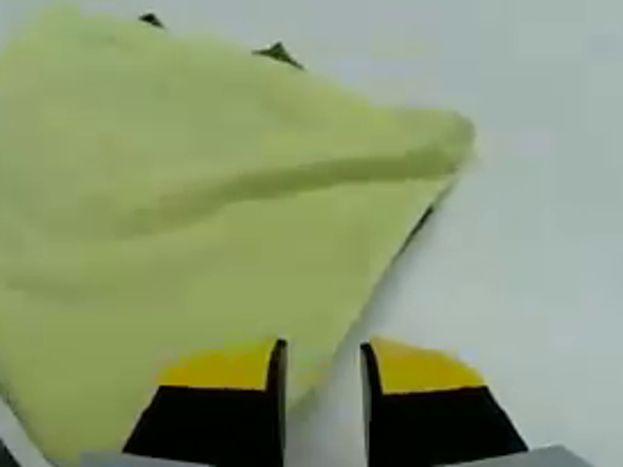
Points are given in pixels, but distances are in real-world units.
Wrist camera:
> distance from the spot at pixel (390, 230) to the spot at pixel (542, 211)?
2.5 inches
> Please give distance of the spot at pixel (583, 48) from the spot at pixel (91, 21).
13.8 inches
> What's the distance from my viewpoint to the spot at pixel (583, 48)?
8.6 inches
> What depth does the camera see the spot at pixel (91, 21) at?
12.7 inches
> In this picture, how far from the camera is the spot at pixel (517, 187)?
7.3 inches
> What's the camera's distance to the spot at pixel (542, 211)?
7.0 inches
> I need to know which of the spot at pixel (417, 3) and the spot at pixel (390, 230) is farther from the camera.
The spot at pixel (417, 3)
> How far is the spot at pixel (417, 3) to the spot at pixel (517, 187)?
5.8 inches
